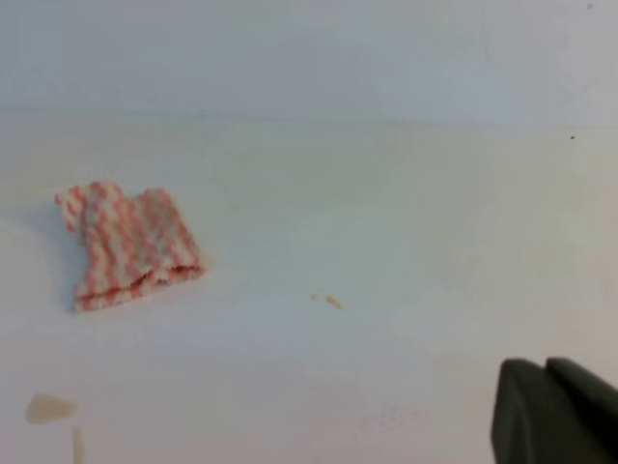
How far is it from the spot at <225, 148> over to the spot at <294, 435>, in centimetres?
They're about 30.8 centimetres apart.

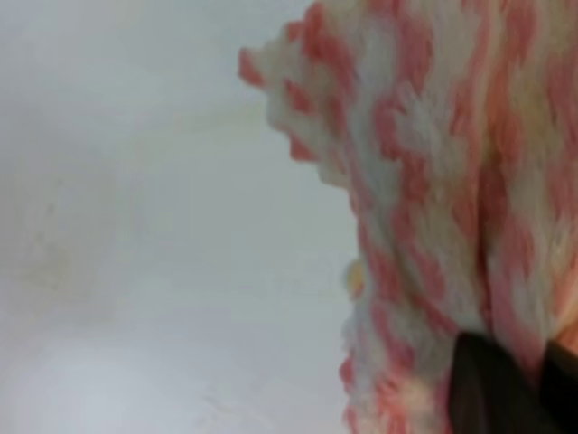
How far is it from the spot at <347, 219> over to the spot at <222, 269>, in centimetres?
They're about 6.8 centimetres apart.

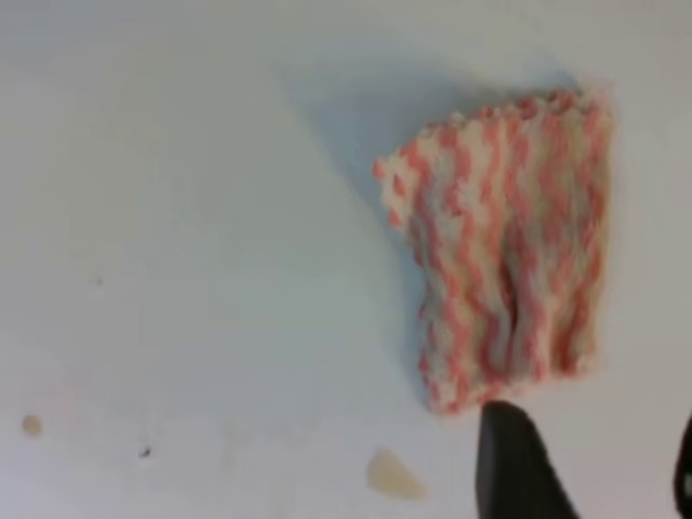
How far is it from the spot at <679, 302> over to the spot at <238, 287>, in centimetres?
They're about 18.1 centimetres apart.

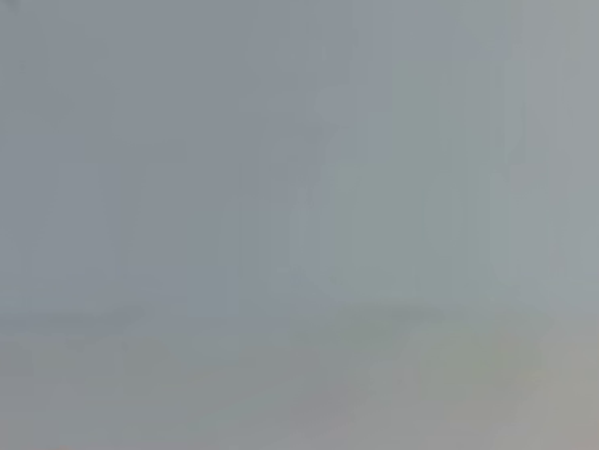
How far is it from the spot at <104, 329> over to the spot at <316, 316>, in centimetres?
They're about 13.7 centimetres apart.

